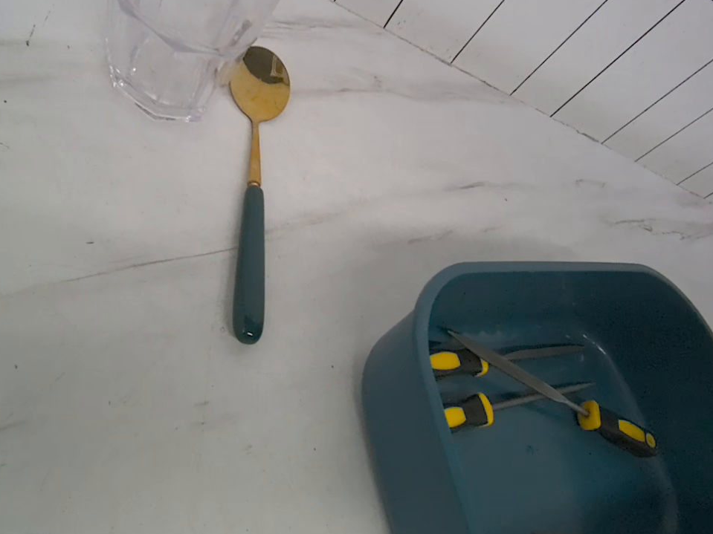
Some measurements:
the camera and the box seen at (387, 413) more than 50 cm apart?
Nope.
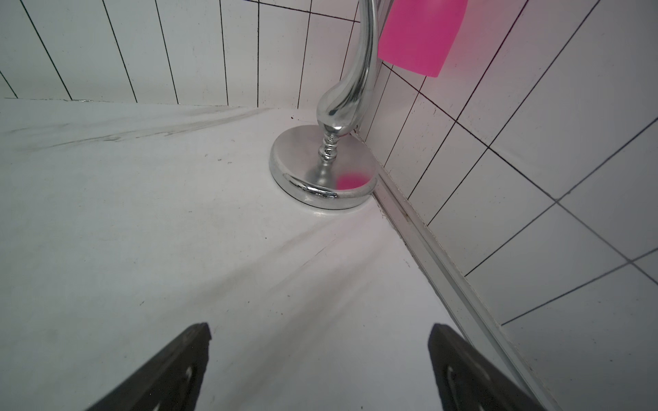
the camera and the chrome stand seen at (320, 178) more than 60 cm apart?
Nope.
